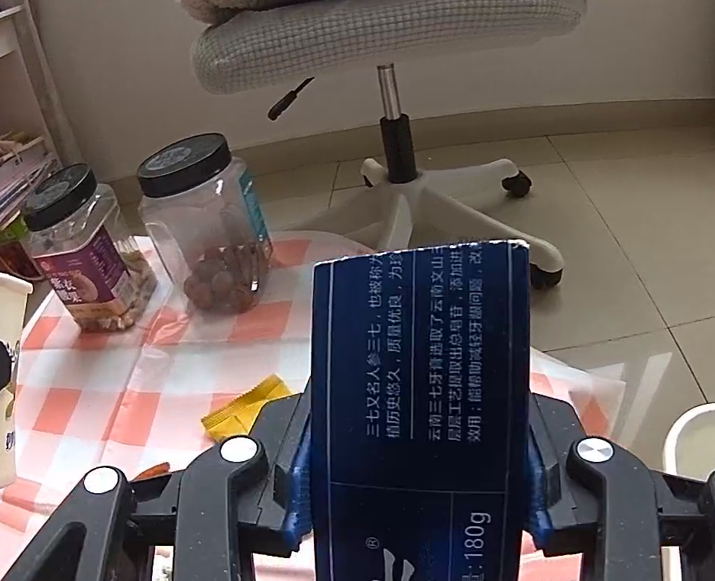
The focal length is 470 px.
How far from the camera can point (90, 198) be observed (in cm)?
41.5

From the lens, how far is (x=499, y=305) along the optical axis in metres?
0.081

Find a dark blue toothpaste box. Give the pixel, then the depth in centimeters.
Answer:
(420,480), 8.1 centimeters

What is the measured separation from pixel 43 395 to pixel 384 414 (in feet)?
1.640

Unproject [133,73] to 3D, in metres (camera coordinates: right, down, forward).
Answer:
(-0.658, -0.588, 1.127)

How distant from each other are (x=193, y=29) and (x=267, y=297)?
969 mm

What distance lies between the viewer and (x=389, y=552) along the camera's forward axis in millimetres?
81

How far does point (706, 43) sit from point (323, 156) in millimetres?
1201

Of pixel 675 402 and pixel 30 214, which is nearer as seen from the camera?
pixel 30 214

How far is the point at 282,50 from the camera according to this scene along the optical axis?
0.406 metres

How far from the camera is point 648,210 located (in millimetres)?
858

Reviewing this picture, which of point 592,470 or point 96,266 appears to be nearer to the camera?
point 592,470

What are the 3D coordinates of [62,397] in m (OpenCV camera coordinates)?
(-0.314, 0.118, 0.418)

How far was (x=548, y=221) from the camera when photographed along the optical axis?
0.901 m

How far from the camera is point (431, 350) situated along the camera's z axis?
0.084 metres

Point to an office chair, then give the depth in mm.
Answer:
(389, 14), 397 mm

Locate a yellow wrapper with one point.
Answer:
(248, 408)

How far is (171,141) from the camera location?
4.173ft

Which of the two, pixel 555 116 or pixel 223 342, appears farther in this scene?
pixel 555 116

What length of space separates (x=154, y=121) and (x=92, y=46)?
31.0 centimetres
